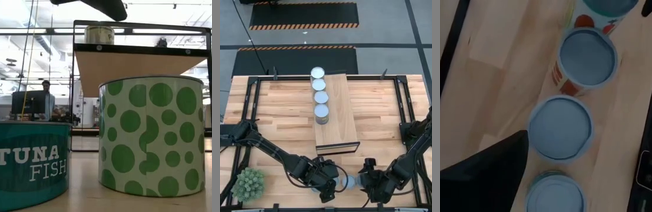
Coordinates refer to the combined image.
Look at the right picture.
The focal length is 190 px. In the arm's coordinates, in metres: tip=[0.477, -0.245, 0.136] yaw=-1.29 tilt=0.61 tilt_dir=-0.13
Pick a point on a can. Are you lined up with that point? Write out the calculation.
Can: at (560, 128)
Where the gripper would land if it went straight down: (562, 143)
Gap right in the picture ≈ -0.003 m
Gap up in the picture ≈ 0.015 m
Picture right, in the arm's axes = (cos(yaw), sin(yaw)) = (cos(-1.29), sin(-1.29)) = (0.277, -0.961)
Picture up, in the arm's axes = (-sin(yaw), cos(yaw)) = (0.961, 0.277)
Move = gap right × picture right + gap up × picture up = -0.003 × (0.277, -0.961) + 0.015 × (0.961, 0.277) = (0.014, 0.007) m
Goal = tip + move = (0.477, -0.245) + (0.014, 0.007) = (0.491, -0.238) m
Distance to move = √(0.014² + 0.007²) = 0.016 m
Lined up (within 0.02 m)? 0.016 < 0.02, so yes
